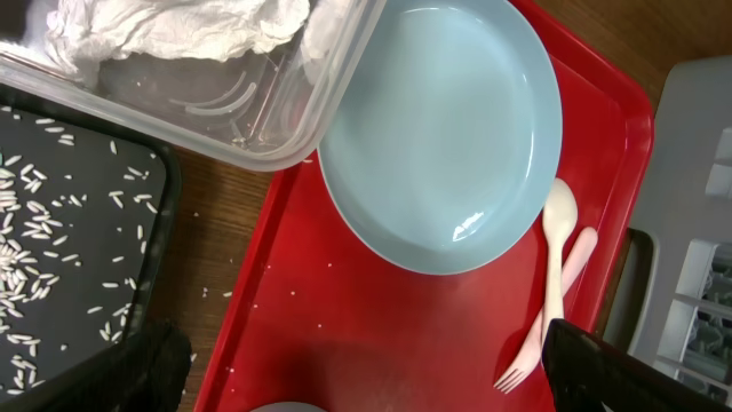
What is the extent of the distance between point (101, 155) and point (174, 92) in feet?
0.155

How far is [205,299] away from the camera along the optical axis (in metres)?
0.210

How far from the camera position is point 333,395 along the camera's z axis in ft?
0.803

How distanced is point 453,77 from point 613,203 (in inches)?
7.75

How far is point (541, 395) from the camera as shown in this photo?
32.5 cm

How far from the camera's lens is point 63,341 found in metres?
0.184

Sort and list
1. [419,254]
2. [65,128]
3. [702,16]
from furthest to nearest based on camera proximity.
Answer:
[702,16]
[419,254]
[65,128]

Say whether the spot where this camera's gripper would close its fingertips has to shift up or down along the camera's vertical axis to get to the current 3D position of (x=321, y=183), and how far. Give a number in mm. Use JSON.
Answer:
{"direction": "up", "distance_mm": 48}

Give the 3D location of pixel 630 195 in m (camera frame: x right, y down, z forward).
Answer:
(0.232, -0.011, 0.324)

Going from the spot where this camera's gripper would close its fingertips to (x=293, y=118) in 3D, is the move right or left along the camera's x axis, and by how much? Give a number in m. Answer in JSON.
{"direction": "left", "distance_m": 0.038}

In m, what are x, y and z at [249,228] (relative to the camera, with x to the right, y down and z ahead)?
(-0.068, 0.012, 0.216)

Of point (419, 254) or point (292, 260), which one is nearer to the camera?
point (292, 260)

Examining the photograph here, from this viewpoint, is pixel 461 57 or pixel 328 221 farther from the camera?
pixel 461 57

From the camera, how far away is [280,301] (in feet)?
0.737

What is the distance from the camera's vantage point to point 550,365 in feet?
0.302

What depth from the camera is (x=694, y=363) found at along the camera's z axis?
0.932 ft

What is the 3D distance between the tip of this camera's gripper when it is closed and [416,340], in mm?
185

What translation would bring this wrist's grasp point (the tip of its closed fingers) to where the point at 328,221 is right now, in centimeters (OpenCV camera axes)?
(-2.3, -2.5, 13.6)

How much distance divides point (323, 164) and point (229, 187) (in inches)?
2.14

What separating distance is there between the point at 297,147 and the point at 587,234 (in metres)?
0.286

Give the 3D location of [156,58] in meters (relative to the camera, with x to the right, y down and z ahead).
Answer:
(-0.104, -0.073, 0.182)

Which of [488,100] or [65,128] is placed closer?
[65,128]

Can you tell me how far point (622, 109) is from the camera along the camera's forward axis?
1.055 ft

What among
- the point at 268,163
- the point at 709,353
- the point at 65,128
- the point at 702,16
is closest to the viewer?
the point at 268,163

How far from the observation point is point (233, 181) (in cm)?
21.0

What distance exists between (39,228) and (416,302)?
0.218 metres
